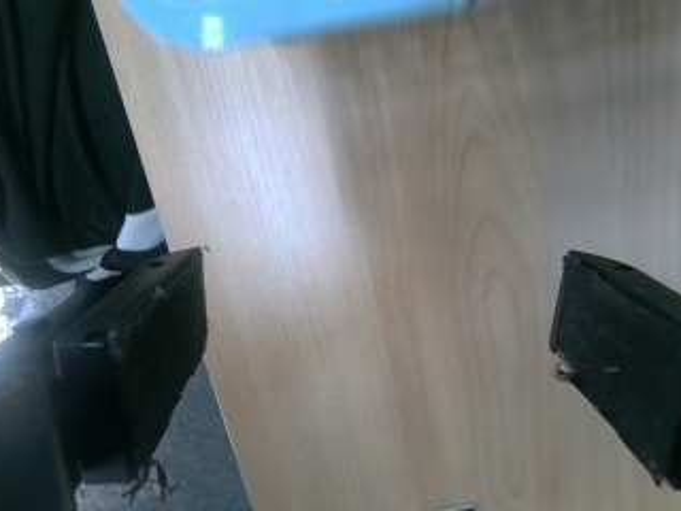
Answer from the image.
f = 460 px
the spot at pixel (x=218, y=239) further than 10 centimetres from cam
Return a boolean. true
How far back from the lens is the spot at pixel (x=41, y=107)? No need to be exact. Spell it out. twenty-two centimetres
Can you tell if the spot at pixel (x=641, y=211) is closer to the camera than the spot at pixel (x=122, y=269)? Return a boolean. true
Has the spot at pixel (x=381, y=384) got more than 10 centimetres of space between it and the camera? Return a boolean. true
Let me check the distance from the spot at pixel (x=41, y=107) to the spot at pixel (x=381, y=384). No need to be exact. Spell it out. twenty centimetres
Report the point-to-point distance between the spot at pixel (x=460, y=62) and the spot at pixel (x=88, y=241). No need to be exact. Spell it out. twenty-four centimetres
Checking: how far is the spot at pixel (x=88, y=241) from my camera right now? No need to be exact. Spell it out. twenty-eight centimetres
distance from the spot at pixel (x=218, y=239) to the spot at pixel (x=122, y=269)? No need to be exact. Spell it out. fourteen centimetres
